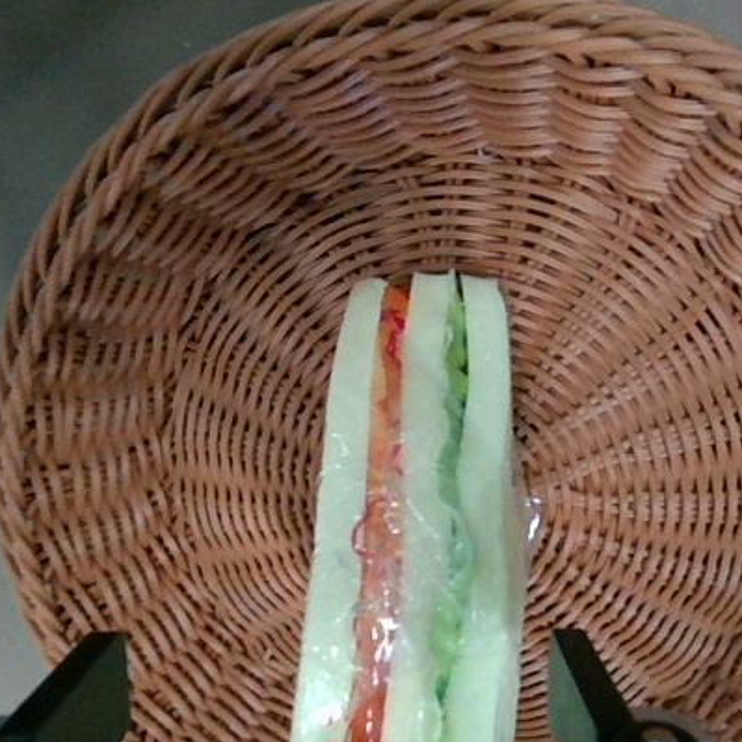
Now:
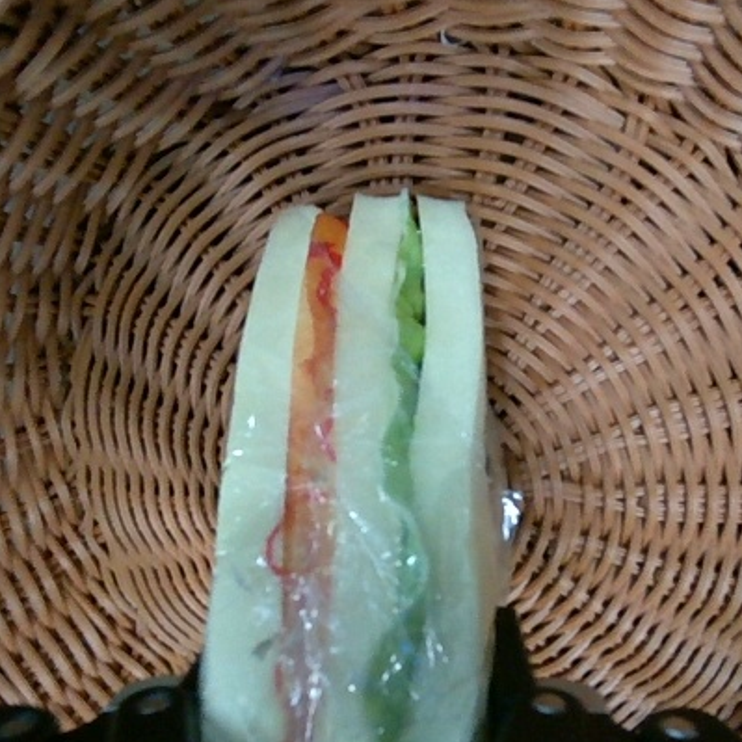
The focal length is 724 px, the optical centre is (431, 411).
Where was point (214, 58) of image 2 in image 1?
[305, 166]
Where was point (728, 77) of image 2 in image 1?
[693, 192]
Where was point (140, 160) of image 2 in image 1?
[238, 238]
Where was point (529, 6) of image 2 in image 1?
[545, 135]
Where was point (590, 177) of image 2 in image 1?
[591, 258]
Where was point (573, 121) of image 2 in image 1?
[579, 216]
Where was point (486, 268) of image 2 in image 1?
[512, 327]
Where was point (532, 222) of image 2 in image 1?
[547, 291]
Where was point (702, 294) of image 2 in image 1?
[676, 347]
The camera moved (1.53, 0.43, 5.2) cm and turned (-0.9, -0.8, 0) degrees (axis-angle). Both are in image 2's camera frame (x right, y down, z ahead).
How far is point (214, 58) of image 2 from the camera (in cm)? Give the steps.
In image 1: (305, 166)
Lens distortion: small
With the camera's turn undone = (305, 166) rotated by (0.9, 0.8, 0) degrees = (315, 154)
Parallax in x = 315 - 214 = 101 px
Pixels from centre = 315 - 431 = -116 px
Depth = (focal length × move right - pixels from centre × move ahead) / parallax = (724 × 1.53 - (-116) × 5.2) / 101 = (1107.72 - (-603.2)) / 101 = 1710.92 / 101 = 16.9 cm
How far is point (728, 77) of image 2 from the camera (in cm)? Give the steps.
In image 1: (693, 192)
Lens distortion: small
With the camera's turn undone = (693, 192) rotated by (0.9, 0.8, 0) degrees = (706, 178)
Parallax in y = 178 - 77 = 101 px
Pixels from centre = 178 - 411 = -233 px
Depth = (focal length × move down - pixels from centre × move ahead) / parallax = (724 × 0.43 - (-233) × 5.2) / 101 = (311.32 - (-1211.6)) / 101 = 1522.92 / 101 = 15.1 cm
